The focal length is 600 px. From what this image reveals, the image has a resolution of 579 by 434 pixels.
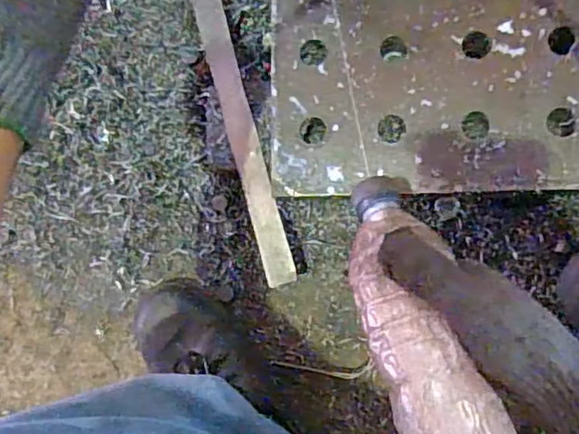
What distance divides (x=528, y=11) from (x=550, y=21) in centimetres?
2.0

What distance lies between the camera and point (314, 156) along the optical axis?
57.3 cm

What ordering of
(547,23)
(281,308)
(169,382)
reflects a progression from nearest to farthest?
1. (169,382)
2. (547,23)
3. (281,308)

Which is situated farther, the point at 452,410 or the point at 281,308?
the point at 281,308

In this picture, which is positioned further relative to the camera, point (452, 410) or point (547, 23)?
point (547, 23)

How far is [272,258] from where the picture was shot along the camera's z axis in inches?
24.15

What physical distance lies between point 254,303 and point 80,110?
0.287 m

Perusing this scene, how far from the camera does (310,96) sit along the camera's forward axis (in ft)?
1.891

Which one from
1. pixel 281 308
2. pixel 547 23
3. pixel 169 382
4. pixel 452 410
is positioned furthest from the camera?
pixel 281 308

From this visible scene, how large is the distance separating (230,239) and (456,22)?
318 millimetres

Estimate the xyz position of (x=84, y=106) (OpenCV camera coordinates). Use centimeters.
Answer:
(-22.6, -12.2, 67.1)

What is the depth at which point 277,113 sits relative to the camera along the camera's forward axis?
57.9cm

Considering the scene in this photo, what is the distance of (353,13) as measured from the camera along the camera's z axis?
22.48 inches

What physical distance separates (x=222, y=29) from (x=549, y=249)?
0.403m

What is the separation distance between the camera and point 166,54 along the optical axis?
2.223ft

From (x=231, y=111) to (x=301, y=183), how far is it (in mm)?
119

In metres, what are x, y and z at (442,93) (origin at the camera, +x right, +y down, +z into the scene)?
(0.140, -0.113, 0.557)

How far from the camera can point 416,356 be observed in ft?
1.086

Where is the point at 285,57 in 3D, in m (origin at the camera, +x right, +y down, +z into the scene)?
(-0.004, -0.152, 0.580)

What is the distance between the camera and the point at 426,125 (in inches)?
21.92

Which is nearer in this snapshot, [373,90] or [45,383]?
[373,90]

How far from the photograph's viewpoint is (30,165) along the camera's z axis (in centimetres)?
68.0

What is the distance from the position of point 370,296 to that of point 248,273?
32.7 cm
